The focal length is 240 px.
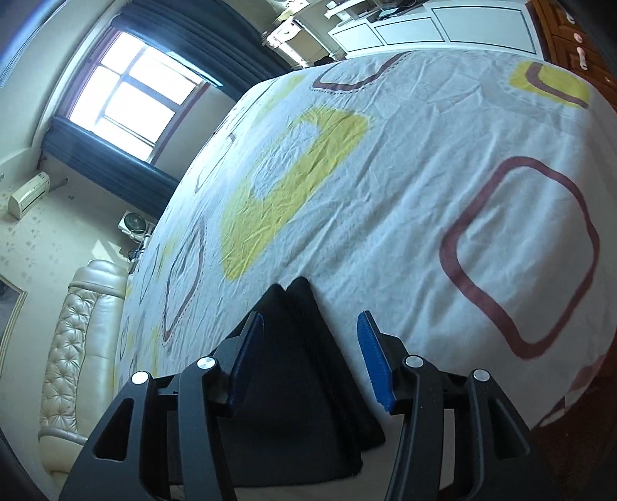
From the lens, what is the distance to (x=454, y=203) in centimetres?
12.4

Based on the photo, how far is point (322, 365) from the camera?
142 millimetres

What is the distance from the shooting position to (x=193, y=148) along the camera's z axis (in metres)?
2.600

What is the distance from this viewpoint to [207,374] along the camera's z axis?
0.067m

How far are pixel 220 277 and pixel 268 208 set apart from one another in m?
0.111

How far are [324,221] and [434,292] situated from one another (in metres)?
0.112

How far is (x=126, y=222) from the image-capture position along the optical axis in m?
2.261

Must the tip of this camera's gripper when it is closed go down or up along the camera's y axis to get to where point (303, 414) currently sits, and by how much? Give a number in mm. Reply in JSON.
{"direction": "down", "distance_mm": 65}

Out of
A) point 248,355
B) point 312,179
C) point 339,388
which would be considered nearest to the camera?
point 248,355

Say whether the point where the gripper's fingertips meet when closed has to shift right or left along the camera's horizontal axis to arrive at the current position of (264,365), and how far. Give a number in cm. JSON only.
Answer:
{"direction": "left", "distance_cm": 3.6}

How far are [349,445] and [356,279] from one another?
108 mm

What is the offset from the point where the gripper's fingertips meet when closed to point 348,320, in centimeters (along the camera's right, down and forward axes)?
(2.4, 0.4, 1.8)

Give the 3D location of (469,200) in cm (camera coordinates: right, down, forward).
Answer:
(9.7, -3.5, 11.7)

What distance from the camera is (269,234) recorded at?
0.827ft

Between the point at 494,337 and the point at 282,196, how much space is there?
24.8 centimetres

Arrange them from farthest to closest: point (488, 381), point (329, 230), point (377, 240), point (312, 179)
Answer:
point (312, 179), point (329, 230), point (377, 240), point (488, 381)

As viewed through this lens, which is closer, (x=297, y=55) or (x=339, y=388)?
(x=339, y=388)

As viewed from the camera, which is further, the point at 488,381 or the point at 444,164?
the point at 444,164

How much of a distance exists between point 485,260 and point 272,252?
185 millimetres

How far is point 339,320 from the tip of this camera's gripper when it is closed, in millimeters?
30

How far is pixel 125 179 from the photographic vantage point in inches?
89.04

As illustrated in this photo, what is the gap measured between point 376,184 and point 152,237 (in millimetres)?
1690

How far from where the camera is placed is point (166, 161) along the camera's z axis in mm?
2551

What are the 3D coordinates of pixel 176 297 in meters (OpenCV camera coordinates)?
(-0.268, 0.079, 0.415)

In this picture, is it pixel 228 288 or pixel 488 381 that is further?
pixel 228 288

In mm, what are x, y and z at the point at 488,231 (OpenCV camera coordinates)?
(99, -15, 103)

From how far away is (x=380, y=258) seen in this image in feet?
0.487
